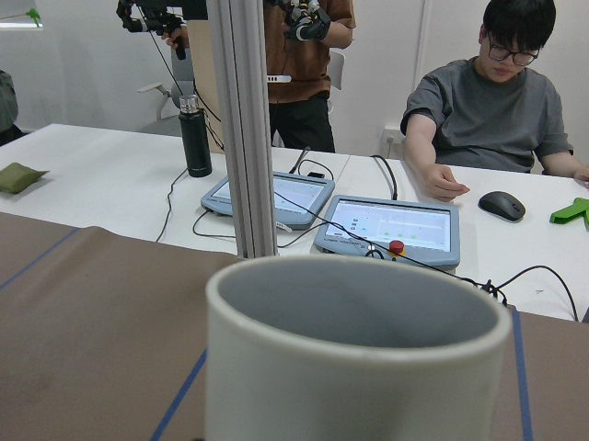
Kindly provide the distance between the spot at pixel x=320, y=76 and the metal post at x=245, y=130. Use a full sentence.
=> The actual distance between the spot at pixel x=320, y=76 and the metal post at x=245, y=130 is close to 45 inches.
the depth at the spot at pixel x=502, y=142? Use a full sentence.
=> From where the picture was taken, the spot at pixel x=502, y=142 is about 54 inches away.
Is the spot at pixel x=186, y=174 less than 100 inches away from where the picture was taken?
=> Yes
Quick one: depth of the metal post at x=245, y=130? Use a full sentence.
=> The z-distance from the camera to the metal post at x=245, y=130 is 23 inches.
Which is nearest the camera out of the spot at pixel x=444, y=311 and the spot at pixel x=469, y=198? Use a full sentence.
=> The spot at pixel x=444, y=311 and the spot at pixel x=469, y=198 differ in depth, and the closer of them is the spot at pixel x=444, y=311.
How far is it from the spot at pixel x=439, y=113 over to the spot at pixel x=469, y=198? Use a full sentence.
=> The spot at pixel x=439, y=113 and the spot at pixel x=469, y=198 sit about 16 inches from each other.
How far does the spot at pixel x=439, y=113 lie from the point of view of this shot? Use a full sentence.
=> The estimated depth of the spot at pixel x=439, y=113 from the camera is 54 inches.
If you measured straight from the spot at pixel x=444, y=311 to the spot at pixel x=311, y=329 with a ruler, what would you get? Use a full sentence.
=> The distance separating the spot at pixel x=444, y=311 and the spot at pixel x=311, y=329 is roughly 2 inches.
